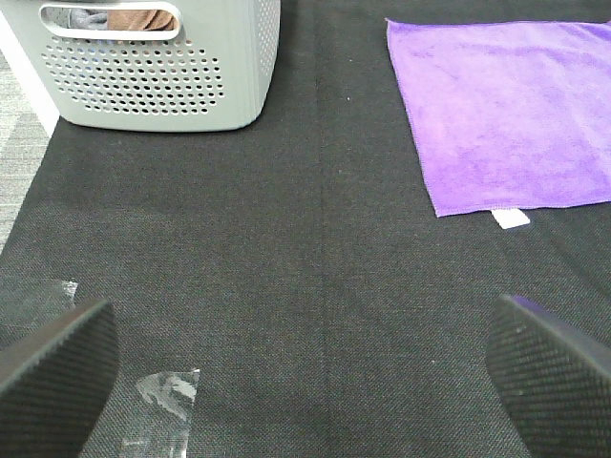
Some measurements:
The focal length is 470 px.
Prompt: How long is a straight line from the fingertips to the towel at (508, 100)?
A: 155 millimetres
B: 444 millimetres
C: 92 millimetres
D: 262 millimetres
Response: B

Prompt: Is the separation between the tag and the tool tip below 450 millimetres?
A: No
B: Yes
Response: B

